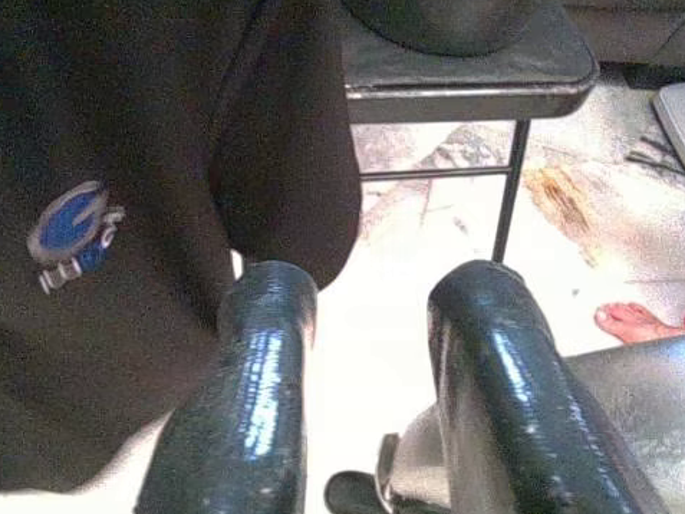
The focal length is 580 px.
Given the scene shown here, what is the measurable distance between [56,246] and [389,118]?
1.262ft

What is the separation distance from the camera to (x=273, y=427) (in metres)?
0.061

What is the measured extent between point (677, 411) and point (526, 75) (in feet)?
1.524

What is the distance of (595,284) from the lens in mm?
966

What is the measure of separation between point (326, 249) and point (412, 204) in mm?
629

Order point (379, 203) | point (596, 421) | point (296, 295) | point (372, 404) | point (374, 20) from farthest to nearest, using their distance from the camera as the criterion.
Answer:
1. point (379, 203)
2. point (372, 404)
3. point (374, 20)
4. point (296, 295)
5. point (596, 421)

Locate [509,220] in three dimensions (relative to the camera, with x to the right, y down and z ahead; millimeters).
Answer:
(249, -54, 873)

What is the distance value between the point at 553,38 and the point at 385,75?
0.208 metres

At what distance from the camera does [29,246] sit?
266 millimetres

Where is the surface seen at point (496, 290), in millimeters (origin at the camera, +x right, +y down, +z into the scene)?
(23, 5, 88)

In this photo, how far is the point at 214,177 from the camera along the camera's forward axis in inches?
12.46

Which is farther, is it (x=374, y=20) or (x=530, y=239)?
(x=530, y=239)

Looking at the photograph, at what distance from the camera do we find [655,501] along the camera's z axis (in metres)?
0.065

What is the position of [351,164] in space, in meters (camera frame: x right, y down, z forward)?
(0.005, -0.054, 0.342)

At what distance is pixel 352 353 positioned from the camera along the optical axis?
834 mm

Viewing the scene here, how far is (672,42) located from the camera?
1125mm

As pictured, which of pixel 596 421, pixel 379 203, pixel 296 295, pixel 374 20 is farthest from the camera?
pixel 379 203

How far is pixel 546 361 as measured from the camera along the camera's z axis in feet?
0.231

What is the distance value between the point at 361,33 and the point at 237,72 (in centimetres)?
38.5

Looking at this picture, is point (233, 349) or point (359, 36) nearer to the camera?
point (233, 349)

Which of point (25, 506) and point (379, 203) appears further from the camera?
point (379, 203)

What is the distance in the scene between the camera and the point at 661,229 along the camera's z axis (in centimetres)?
105.4

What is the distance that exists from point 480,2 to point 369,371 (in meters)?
0.497
